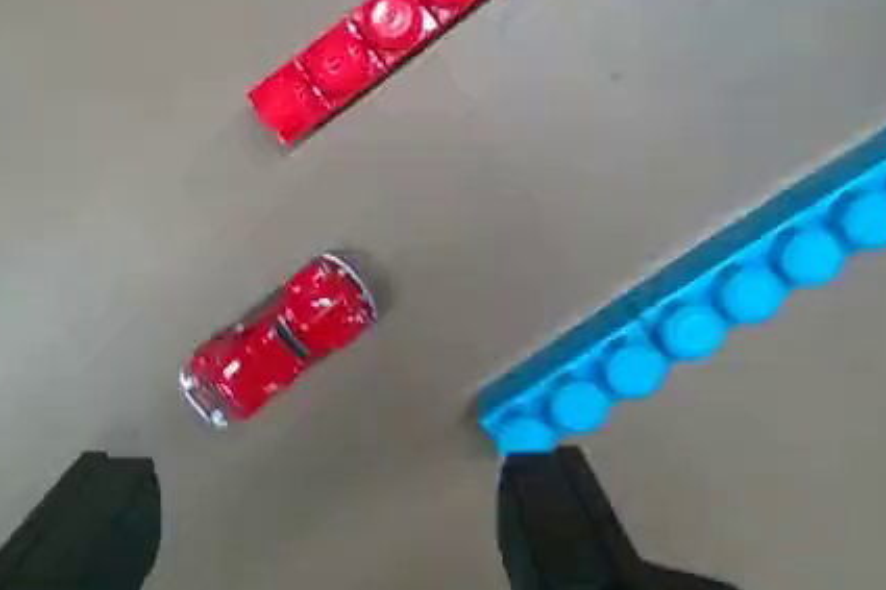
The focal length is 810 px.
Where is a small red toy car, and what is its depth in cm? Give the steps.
Pixel: (320, 311)
Endpoints: (253, 310), (301, 373)
Size in the image = sqrt((301 - 253)^2 + (373 - 310)^2) = 79 px
True size: about 4.1 cm
Distance = focal length * true size / size in the image = 810 * 4.1 / 79 = 42.0 cm
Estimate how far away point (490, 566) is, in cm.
46.0
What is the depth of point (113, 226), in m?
0.441
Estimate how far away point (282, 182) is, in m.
0.429
